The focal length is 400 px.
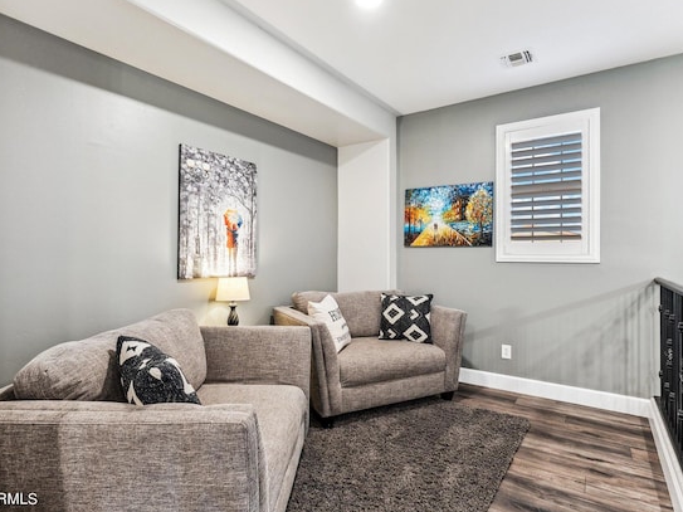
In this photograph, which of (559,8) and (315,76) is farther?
(315,76)

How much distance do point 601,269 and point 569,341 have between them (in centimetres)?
62

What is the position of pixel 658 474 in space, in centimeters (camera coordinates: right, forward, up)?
(168, 210, -116)

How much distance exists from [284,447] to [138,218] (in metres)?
1.65

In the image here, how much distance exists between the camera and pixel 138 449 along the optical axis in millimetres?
1094

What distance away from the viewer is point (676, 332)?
7.20 feet

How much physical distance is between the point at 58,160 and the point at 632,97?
3761mm

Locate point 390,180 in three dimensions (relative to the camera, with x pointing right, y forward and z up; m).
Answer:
(0.48, 3.91, 0.74)

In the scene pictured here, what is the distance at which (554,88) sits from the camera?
321cm

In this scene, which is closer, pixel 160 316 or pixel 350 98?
pixel 160 316

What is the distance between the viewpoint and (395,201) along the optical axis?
401 centimetres

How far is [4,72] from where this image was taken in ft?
6.31

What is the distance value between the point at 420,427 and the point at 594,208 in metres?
2.09

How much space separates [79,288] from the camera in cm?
218

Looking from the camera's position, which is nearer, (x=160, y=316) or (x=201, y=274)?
(x=160, y=316)

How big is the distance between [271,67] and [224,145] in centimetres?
72

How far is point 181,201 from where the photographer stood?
2688mm

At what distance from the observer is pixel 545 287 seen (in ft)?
10.7

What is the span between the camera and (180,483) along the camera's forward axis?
109cm

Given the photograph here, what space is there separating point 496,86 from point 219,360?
297 centimetres

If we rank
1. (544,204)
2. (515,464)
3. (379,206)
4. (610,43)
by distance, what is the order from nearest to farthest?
(515,464)
(610,43)
(544,204)
(379,206)

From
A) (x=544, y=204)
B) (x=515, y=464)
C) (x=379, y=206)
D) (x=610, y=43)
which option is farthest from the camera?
(x=379, y=206)

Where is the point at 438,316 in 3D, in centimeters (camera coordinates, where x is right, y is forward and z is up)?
(78, 322, -49)
